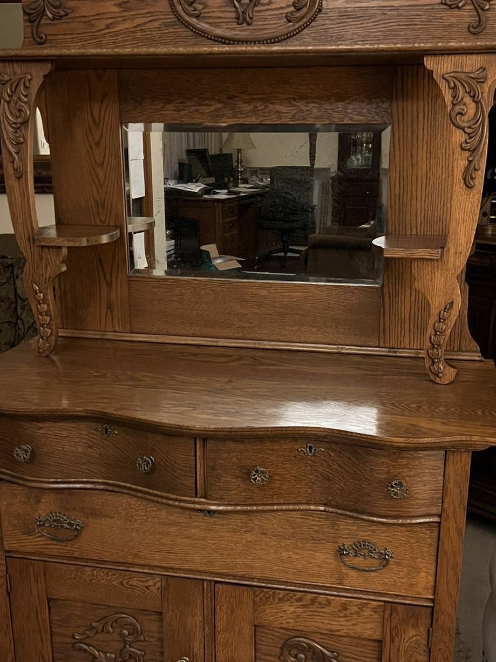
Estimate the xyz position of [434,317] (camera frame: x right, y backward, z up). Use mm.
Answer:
(387, -1556, 28)

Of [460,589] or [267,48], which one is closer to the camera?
[267,48]

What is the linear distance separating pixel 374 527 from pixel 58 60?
1.15 metres

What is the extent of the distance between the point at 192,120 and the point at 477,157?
0.66 meters

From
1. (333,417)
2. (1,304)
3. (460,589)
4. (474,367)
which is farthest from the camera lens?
(1,304)

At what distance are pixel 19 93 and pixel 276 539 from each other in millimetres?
1057

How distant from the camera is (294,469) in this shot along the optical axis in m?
1.42

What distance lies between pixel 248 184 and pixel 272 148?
4.0 inches

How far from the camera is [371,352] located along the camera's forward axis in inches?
68.2

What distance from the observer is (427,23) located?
1.50 m

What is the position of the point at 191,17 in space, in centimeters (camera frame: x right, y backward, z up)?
(-12, -156, 64)

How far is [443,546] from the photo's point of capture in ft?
4.57

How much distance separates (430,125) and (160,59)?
23.2 inches

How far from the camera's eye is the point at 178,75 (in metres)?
1.72

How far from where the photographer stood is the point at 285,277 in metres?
1.78

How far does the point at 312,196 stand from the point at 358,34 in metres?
0.36

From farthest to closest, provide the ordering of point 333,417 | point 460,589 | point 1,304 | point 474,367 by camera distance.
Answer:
point 1,304 → point 460,589 → point 474,367 → point 333,417

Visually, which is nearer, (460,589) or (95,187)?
(95,187)

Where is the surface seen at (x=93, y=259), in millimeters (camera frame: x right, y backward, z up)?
(-375, -1841, 172)

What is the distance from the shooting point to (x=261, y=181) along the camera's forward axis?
1.75 metres

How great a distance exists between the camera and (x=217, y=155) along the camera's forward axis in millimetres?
1754

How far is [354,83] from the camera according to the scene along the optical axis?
5.39ft

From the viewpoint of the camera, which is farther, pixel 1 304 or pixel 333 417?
pixel 1 304
